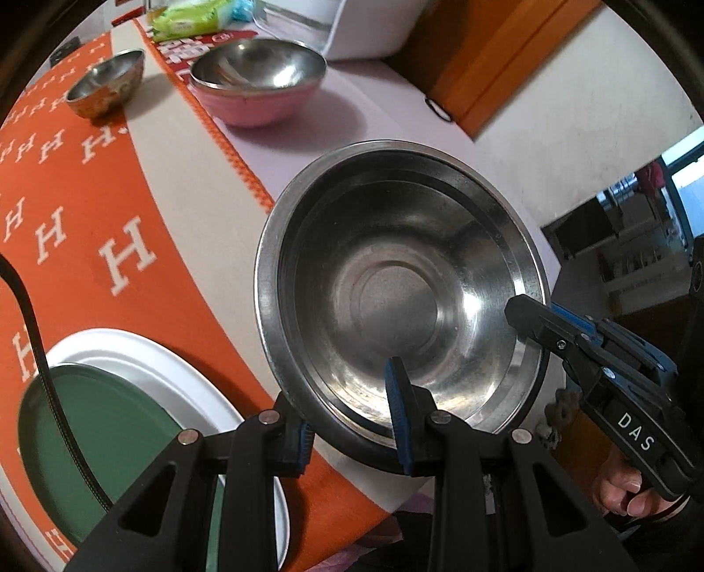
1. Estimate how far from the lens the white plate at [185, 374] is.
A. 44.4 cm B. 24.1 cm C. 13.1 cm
C
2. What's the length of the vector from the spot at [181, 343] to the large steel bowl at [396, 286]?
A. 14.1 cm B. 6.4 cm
A
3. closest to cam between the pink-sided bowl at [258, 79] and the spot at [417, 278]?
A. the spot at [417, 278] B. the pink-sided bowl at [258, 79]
A
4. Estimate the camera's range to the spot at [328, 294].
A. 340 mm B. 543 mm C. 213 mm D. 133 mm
D
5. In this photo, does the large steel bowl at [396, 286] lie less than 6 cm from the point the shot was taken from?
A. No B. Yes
A
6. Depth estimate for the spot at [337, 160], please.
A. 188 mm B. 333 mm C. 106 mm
C
